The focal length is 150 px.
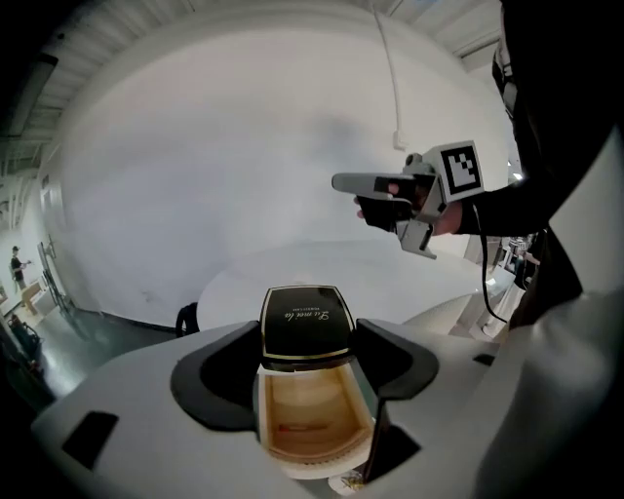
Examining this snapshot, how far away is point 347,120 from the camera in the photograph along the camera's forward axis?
544 millimetres

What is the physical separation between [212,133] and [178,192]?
0.33 metres

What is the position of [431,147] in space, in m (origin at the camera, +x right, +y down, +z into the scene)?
(0.721, -0.597, 0.606)

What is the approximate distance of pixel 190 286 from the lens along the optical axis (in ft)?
2.54

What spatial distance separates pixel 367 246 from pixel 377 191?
65.8cm

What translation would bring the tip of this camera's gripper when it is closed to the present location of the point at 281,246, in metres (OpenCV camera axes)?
(-0.147, -0.070, 0.640)

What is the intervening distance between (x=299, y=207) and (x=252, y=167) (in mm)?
289

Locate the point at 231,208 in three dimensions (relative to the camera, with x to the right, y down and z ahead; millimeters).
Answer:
(-370, -199, 649)

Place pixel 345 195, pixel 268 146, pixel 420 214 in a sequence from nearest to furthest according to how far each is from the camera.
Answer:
pixel 420 214, pixel 268 146, pixel 345 195

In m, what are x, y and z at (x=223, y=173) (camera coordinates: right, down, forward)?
(-0.391, -0.349, 0.582)

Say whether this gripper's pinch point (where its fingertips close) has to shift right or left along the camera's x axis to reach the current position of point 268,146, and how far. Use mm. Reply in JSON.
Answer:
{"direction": "left", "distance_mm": 184}

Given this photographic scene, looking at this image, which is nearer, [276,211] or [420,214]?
[420,214]

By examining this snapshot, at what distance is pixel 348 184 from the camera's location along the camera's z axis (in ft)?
0.59

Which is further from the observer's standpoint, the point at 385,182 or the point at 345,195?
the point at 345,195

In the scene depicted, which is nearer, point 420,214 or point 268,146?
point 420,214

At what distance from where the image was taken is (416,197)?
150 millimetres

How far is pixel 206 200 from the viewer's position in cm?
61.4

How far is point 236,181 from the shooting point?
60.6 centimetres

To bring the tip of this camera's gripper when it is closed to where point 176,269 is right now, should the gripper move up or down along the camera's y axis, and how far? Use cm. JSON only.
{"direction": "down", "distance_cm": 7.1}

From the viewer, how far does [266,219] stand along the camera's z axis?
0.69 m

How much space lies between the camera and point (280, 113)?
509 mm

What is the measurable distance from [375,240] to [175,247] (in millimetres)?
1149

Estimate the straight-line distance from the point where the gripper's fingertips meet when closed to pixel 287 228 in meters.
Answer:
0.64

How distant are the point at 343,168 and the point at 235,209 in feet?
1.81

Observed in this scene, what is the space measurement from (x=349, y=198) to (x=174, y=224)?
3.075 ft

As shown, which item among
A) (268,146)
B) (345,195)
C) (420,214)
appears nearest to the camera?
(420,214)

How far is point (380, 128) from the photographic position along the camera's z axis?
0.56 m
